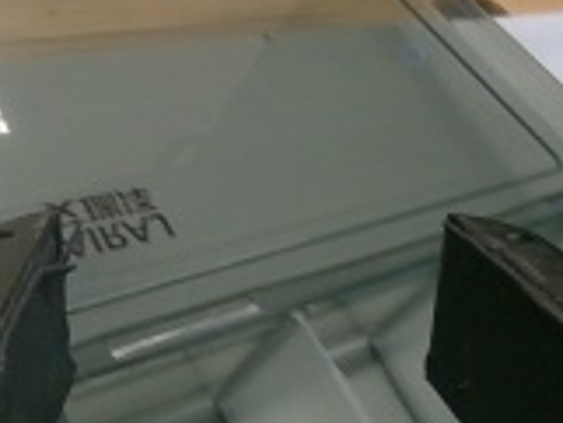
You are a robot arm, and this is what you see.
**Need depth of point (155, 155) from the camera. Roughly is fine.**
0.21 meters

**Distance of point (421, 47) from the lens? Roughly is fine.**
0.30 meters

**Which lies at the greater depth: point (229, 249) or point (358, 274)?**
point (229, 249)

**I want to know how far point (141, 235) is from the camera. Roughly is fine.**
0.18 meters

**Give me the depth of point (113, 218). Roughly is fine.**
0.18 meters

